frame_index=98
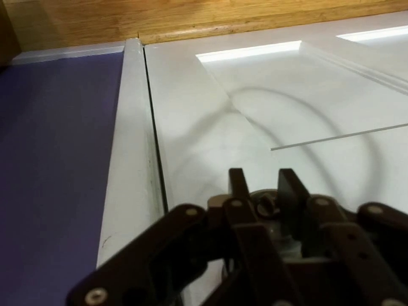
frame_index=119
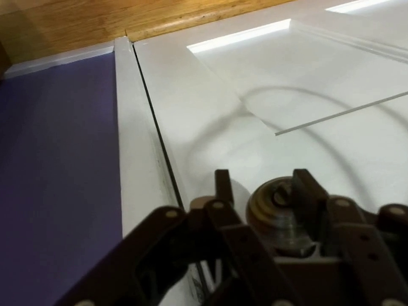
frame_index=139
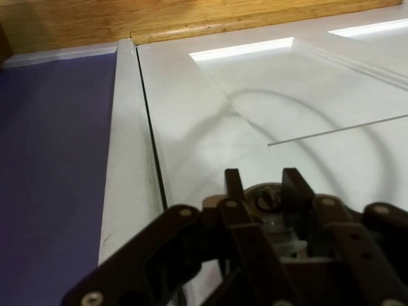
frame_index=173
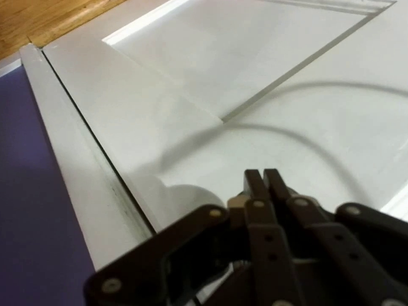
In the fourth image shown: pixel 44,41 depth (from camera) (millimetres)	851
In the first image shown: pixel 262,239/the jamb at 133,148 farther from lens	jamb at 133,148
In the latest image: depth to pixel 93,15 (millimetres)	881
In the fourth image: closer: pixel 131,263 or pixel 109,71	pixel 131,263
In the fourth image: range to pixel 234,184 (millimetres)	275
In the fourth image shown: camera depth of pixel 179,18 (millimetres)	681
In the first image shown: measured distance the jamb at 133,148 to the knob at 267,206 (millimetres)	206
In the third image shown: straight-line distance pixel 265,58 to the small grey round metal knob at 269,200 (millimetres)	605
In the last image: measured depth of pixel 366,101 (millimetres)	292
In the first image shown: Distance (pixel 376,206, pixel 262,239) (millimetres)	55
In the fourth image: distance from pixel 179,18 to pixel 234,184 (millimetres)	524
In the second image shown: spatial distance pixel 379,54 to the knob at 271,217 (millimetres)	475
